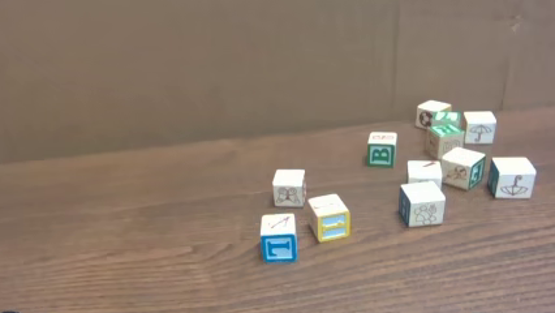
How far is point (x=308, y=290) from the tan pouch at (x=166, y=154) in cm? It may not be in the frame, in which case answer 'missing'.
missing

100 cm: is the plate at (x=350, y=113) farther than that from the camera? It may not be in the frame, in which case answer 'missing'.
missing

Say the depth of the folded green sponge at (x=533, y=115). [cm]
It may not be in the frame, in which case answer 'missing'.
missing

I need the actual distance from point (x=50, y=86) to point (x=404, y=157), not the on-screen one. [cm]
I get 51.6 cm.

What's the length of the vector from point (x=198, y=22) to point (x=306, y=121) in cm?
Best guess: 20.5 cm.

